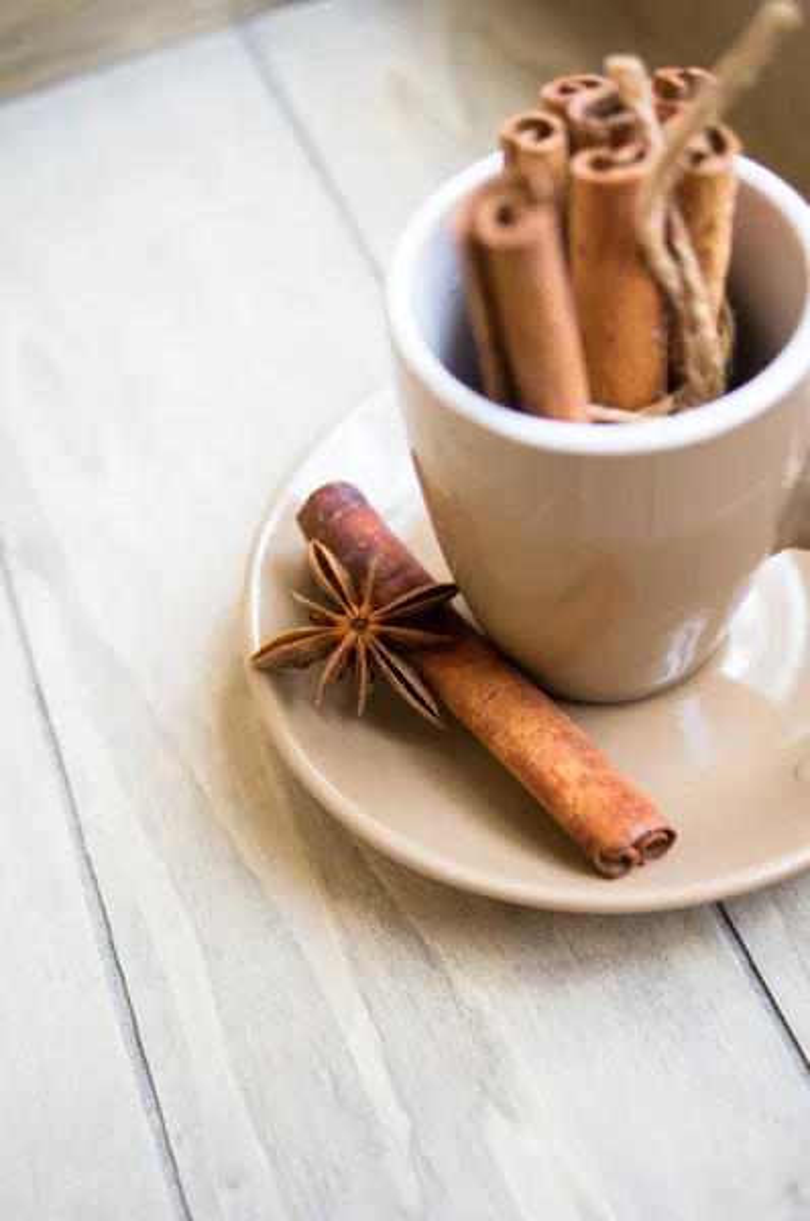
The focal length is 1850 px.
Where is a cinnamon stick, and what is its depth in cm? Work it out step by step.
Pixel: (501, 699)
Opposite edges: (314, 495), (648, 861)
Size in the image = √((648 − 314)² + (861 − 495)²) = 495 px
True size ≈ 7.2 cm
Depth = focal length × true size / size in the image = 1850 × 7.2 / 495 = 26.9 cm
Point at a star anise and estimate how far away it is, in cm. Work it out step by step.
Pixel: (361, 635)
Opposite edges: (275, 637), (442, 644)
Size in the image = √((442 − 275)² + (644 − 637)²) = 167 px
True size ≈ 2.5 cm
Depth = focal length × true size / size in the image = 1850 × 2.5 / 167 = 27.7 cm
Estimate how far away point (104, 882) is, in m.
0.29
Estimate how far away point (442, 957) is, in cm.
27.4
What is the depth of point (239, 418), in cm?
34.7
